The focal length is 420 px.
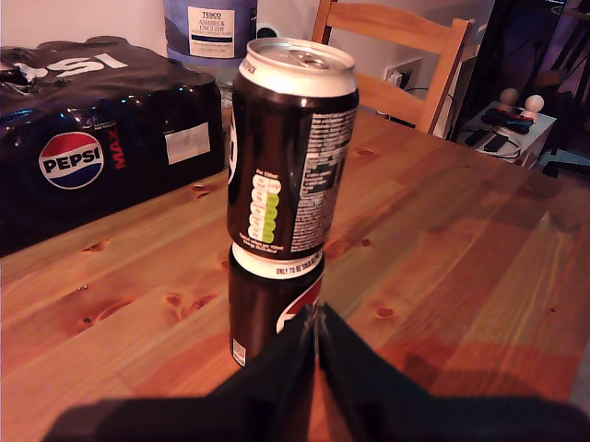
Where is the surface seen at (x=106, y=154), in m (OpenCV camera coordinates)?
(-0.198, -0.073, 0.427)

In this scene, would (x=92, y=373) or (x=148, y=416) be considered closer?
(x=148, y=416)

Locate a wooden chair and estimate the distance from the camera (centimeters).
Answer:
(397,37), 81.7 centimeters

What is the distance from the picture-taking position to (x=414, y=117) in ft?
2.713

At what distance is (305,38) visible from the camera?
3.294 feet

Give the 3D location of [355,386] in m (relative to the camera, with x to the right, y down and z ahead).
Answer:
(0.009, 0.026, 0.069)

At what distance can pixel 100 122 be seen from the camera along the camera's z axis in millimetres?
412

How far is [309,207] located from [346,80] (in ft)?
0.217

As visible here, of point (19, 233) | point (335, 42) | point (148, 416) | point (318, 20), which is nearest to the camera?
point (148, 416)

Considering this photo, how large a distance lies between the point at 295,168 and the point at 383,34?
73.9 centimetres

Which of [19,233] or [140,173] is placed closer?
[19,233]

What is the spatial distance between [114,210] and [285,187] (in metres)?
0.317

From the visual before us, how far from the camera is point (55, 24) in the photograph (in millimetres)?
588

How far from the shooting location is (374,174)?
596 mm

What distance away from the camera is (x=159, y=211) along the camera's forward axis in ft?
1.553

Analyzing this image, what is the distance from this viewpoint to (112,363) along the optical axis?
0.313 metres

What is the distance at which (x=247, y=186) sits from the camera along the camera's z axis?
0.218 meters

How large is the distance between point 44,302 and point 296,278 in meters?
0.237
